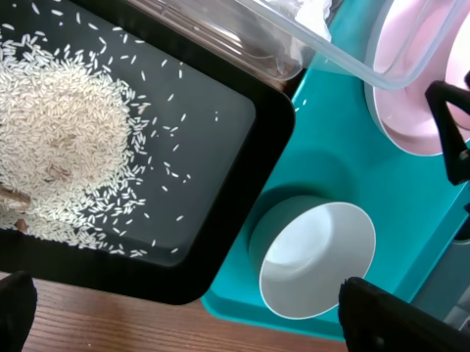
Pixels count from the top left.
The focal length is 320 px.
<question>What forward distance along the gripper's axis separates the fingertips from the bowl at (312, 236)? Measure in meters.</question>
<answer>0.196m</answer>
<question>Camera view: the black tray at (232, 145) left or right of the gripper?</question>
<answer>Right</answer>
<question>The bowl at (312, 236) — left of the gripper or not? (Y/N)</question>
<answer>N</answer>
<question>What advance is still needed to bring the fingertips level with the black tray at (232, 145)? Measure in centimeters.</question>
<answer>18.5cm</answer>
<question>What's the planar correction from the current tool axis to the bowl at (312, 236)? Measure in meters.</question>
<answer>0.127m right; 0.126m down</answer>
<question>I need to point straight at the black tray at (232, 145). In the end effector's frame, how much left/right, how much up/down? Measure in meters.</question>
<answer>0.037m right; 0.023m down</answer>
